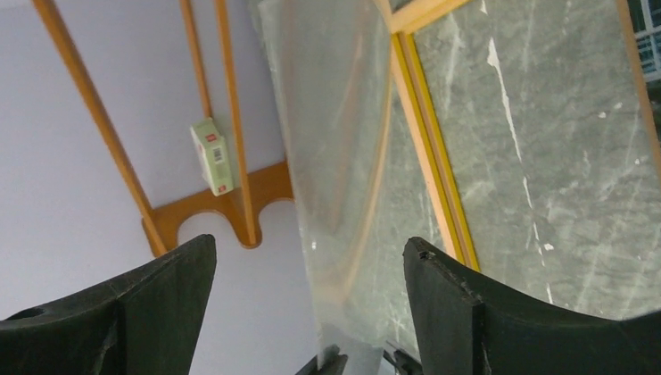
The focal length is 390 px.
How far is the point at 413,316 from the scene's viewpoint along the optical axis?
0.424 ft

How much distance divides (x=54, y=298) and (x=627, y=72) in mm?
783

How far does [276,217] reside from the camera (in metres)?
0.775

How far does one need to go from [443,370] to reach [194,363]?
2.436 ft

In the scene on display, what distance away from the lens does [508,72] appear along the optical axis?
0.300 m

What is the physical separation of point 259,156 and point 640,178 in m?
0.614

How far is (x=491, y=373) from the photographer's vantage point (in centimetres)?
7.0

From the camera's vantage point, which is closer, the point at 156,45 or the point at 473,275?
the point at 473,275

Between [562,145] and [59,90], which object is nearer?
[562,145]

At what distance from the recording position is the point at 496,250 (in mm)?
381

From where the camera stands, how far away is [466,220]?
40.4 centimetres

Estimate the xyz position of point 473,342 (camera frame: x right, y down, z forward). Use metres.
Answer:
(0.029, 0.032, 0.079)

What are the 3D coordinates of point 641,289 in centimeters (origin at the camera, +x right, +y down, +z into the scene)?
(21.7, 7.1, 27.0)

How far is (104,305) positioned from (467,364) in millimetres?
77

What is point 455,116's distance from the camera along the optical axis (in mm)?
364

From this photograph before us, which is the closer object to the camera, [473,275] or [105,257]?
[473,275]

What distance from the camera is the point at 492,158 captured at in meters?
0.344
